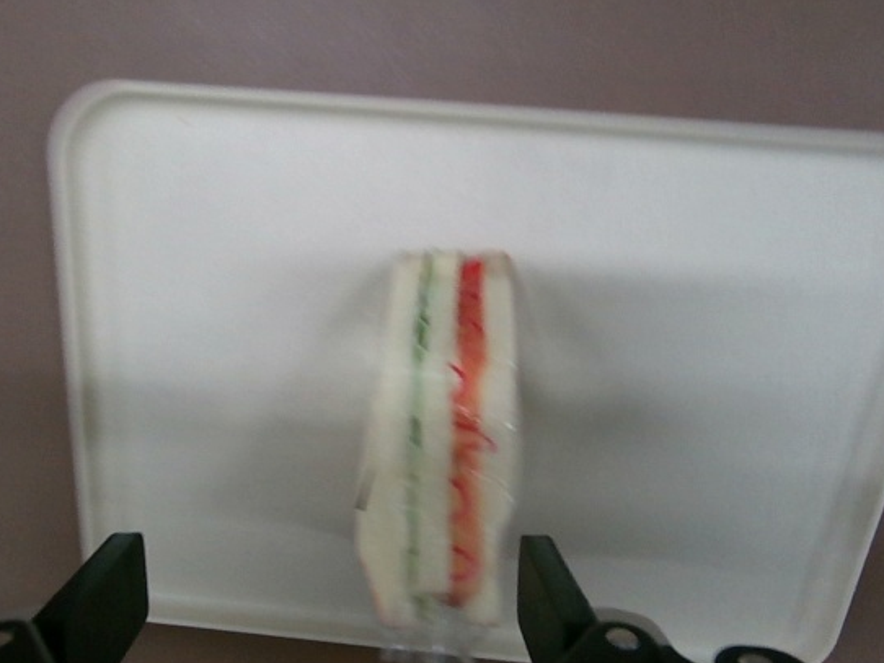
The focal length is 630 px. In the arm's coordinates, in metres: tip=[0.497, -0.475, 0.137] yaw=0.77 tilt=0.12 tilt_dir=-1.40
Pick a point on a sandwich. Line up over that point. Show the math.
Sandwich: at (446, 430)
Going straight down, the gripper lands at: (364, 428)
Error right in the picture ≈ 0.030 m
Error up in the picture ≈ 0.004 m
Picture right, in the arm's axes = (cos(yaw), sin(yaw)) = (cos(0.77), sin(0.77)) = (0.718, 0.696)
Picture up, in the arm's axes = (-sin(yaw), cos(yaw)) = (-0.696, 0.718)
Move = error right * picture right + error up * picture up = 0.030 * (0.718, 0.696) + 0.004 * (-0.696, 0.718) = (0.019, 0.024) m
New position = tip + move = (0.497, -0.475) + (0.019, 0.024) = (0.516, -0.451) m
Length of the move = sqrt(0.019^2 + 0.024^2) = 0.031 m
Lined up to begin with (within 0.02 m)? 0.031 >= 0.02, so no
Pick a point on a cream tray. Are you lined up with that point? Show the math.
Cream tray: at (217, 267)
Going straight down, the gripper lands at: (364, 428)
Error right in the picture ≈ -0.069 m
Error up in the picture ≈ 0.051 m
Picture right, in the arm's axes = (cos(yaw), sin(yaw)) = (cos(0.77), sin(0.77)) = (0.718, 0.696)
Picture up, in the arm's axes = (-sin(yaw), cos(yaw)) = (-0.696, 0.718)
Move = error right * picture right + error up * picture up = -0.069 * (0.718, 0.696) + 0.051 * (-0.696, 0.718) = (-0.085, -0.011) m
New position = tip + move = (0.497, -0.475) + (-0.085, -0.011) = (0.412, -0.486) m
Length of the move = sqrt((-0.085)^2 + (-0.011)^2) = 0.086 m
Lined up (within 0.02 m)? 0.086 >= 0.02, so no
